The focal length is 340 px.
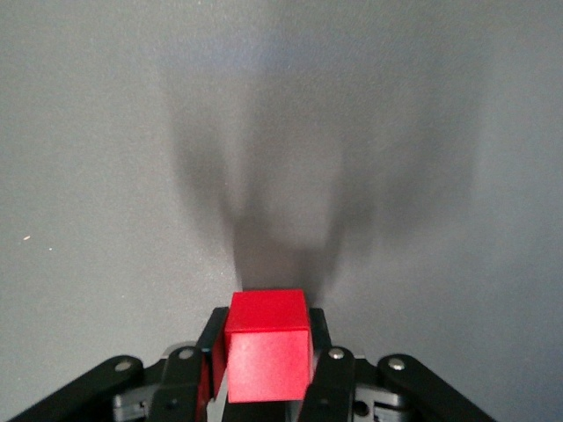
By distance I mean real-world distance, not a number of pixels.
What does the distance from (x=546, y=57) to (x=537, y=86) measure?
1.2 centimetres

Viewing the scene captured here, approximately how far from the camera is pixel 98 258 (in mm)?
173

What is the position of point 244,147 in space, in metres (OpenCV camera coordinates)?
(-0.018, -0.030, 0.158)

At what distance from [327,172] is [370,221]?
1.31 inches

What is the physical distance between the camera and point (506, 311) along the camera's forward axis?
18.3 centimetres

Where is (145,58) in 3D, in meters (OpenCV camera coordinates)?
(-0.060, -0.067, 0.147)

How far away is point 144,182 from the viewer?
162mm

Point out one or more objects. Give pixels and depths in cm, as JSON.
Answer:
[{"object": "red cube", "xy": [266, 345], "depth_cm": 13.4}]

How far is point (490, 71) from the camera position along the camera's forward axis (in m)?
0.15

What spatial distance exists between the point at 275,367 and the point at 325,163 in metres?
0.09

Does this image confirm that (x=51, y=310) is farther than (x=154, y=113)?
Yes

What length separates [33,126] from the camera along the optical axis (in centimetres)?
15.5

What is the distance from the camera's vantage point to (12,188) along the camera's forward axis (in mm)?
163

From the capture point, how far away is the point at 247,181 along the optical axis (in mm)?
163

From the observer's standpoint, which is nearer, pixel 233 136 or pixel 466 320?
pixel 233 136

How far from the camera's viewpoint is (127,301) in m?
0.18

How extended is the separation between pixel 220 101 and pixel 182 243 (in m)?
0.07
